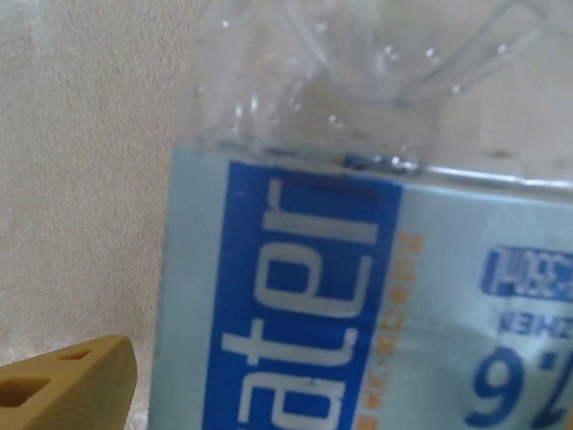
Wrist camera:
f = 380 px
Prompt: Does the surface at x=486, y=386 appear closer to the camera than the surface at x=268, y=2 in this picture?
a) Yes
b) No
Response: a

Prompt: Tell me how far into the scene the surface at x=178, y=135 sits, measured from the camera.
a) 9 cm
b) 6 cm
Response: a

Prompt: Measure the surface at x=178, y=135 to the surface at x=268, y=2, straight line.
a) 2 cm
b) 4 cm
c) 7 cm
d) 14 cm
Response: b

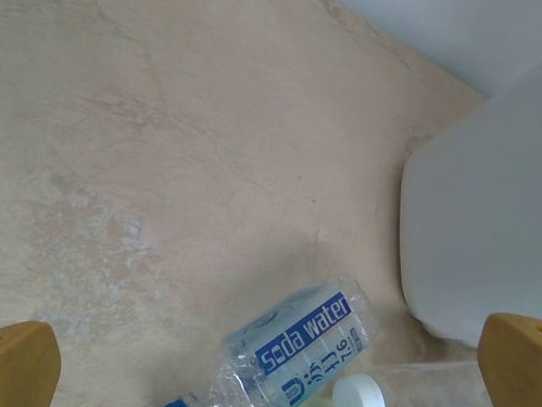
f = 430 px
Prompt: Does the surface at x=30, y=360 appear closer to the camera than the surface at x=222, y=315 in this picture?
a) Yes
b) No
Response: a

Prompt: Tell me how far into the scene the surface at x=533, y=370 sits, measured from the camera.
a) 8 cm
b) 5 cm
Response: a

Prompt: Measure the surface at x=242, y=299 to the surface at x=159, y=285, straight line.
a) 16 cm
b) 4 cm
c) 10 cm
d) 6 cm
Response: d

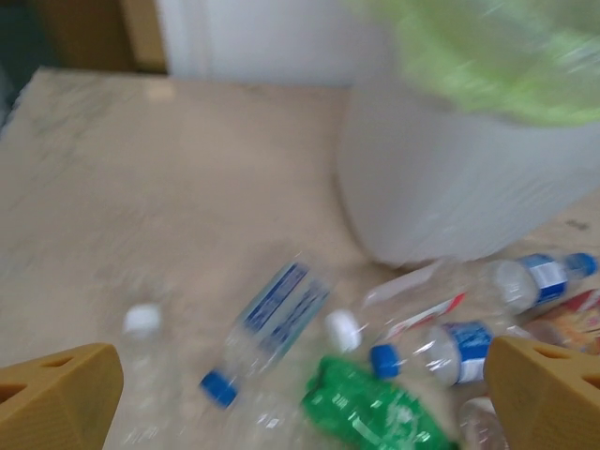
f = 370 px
Prompt: Does the surface at x=23, y=429 appear closer to the camera than the surface at x=70, y=237 in this picture?
a) No
b) Yes
Response: b

Prompt: Tell me how far into the scene the surface at x=380, y=24 sits, measured from the camera.
a) 16 cm
b) 93 cm
c) 29 cm
d) 52 cm
Response: c

Prompt: Measure the surface at x=440, y=65 to the surface at x=380, y=24, straight line.
a) 7 cm
b) 2 cm
c) 4 cm
d) 12 cm
Response: d

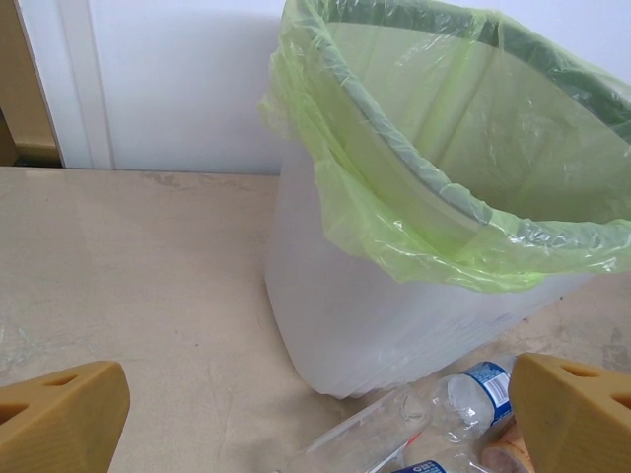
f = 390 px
Prompt: Does the surface at x=69, y=194 appear closer to the camera than the surface at x=240, y=186 in this picture?
a) Yes
b) No
Response: a

Prompt: Tell me how far into the scene the surface at x=145, y=268 sits, measured from the camera.
a) 145 cm
b) 44 cm
c) 264 cm
d) 79 cm
Response: b

Prompt: Measure the surface at x=240, y=186 to the surface at x=69, y=194, straight line.
a) 2 cm
b) 22 cm
c) 5 cm
d) 10 cm
Response: b

